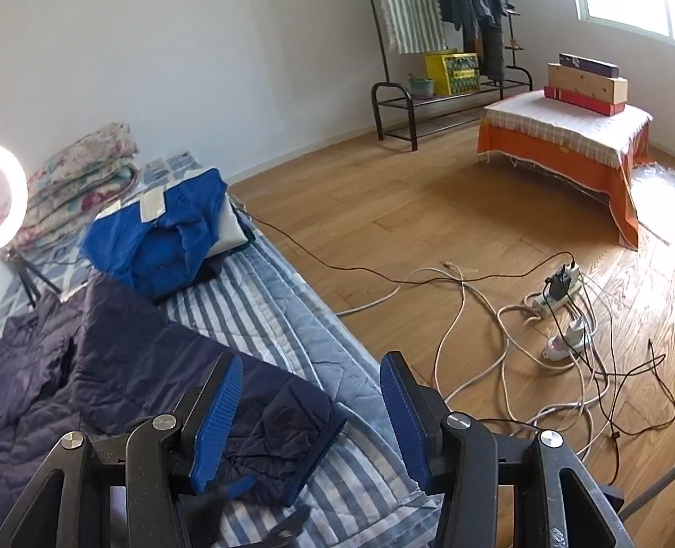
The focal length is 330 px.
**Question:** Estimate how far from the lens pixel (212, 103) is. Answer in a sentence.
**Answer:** The estimated depth of pixel (212, 103) from the camera is 1.526 m.

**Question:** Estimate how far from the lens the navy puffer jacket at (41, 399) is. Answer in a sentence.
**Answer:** The estimated depth of the navy puffer jacket at (41, 399) from the camera is 0.346 m.

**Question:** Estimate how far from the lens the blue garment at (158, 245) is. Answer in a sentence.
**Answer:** The estimated depth of the blue garment at (158, 245) from the camera is 0.512 m.

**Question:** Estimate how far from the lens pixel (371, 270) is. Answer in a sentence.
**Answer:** The estimated depth of pixel (371, 270) from the camera is 0.996 m.

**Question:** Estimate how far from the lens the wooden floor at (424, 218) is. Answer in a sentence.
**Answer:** The estimated depth of the wooden floor at (424, 218) from the camera is 1.162 m.

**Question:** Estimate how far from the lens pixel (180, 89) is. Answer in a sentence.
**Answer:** The estimated depth of pixel (180, 89) from the camera is 1.396 m.

